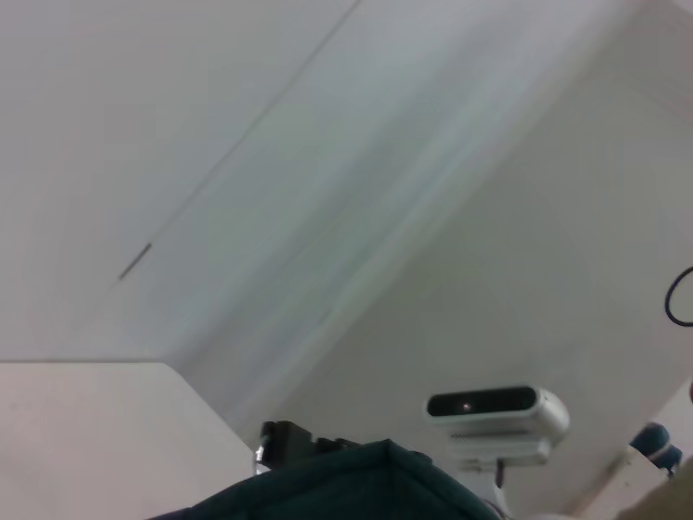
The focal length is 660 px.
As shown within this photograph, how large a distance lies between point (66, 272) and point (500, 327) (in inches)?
48.12

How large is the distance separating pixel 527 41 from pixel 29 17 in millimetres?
862

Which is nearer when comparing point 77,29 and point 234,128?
point 77,29

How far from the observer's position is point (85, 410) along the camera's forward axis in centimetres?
59.6

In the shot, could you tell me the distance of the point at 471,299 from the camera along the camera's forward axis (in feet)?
5.207

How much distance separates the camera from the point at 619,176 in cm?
156.9

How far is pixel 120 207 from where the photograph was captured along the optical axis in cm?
52.0

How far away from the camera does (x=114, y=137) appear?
455 millimetres

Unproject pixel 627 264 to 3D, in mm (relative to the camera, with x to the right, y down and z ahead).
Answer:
(676, 5, 1564)

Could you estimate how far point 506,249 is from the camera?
1583 mm

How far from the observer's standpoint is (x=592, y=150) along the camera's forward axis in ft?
5.163

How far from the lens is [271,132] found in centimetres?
61.5

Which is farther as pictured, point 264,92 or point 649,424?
point 649,424

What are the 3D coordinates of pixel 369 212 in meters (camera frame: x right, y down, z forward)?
(0.048, -0.079, 1.046)

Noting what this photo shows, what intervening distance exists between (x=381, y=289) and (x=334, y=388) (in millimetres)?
266

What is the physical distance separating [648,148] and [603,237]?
231 millimetres

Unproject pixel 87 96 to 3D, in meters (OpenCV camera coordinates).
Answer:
(-0.156, -0.102, 0.411)

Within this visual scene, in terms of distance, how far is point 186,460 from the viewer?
0.667 meters

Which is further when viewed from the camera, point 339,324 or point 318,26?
point 339,324

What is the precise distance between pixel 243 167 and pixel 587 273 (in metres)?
1.172

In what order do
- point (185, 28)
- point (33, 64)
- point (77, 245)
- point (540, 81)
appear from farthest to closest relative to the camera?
point (540, 81), point (77, 245), point (185, 28), point (33, 64)

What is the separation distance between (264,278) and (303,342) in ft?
1.514

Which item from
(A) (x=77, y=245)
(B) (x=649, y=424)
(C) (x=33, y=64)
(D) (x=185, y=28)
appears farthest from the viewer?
(B) (x=649, y=424)
